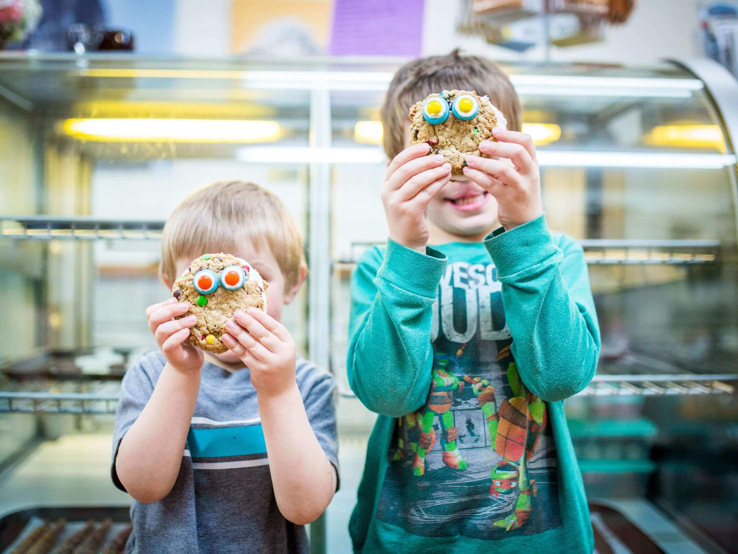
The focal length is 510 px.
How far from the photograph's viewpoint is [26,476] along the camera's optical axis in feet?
4.67

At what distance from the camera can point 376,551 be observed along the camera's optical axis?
2.83ft

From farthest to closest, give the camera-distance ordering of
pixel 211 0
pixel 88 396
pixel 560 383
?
1. pixel 211 0
2. pixel 88 396
3. pixel 560 383

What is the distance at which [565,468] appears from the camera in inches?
32.6

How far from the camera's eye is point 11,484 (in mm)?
1397

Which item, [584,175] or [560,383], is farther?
[584,175]

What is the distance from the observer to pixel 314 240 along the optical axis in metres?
1.19

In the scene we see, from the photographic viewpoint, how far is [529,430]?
86 centimetres

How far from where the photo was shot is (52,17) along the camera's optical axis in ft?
5.90

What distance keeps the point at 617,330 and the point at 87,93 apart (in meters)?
1.61

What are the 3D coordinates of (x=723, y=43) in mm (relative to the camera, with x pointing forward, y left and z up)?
(1446, -983, 649)

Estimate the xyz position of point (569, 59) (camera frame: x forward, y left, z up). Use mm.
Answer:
(1951, -755, 820)

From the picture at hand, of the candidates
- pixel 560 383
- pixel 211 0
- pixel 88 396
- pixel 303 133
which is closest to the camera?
pixel 560 383

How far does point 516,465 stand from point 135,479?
58 centimetres

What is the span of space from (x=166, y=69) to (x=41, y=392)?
85 centimetres

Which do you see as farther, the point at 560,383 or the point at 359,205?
the point at 359,205

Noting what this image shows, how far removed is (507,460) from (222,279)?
535 millimetres

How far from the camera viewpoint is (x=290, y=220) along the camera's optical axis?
924 mm

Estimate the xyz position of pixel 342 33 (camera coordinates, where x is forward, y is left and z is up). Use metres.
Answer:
(1.44, 0.08, 0.68)

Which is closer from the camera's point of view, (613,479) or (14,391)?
(14,391)

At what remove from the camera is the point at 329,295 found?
1209mm

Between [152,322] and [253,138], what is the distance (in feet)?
2.69

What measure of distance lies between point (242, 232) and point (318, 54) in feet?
4.51
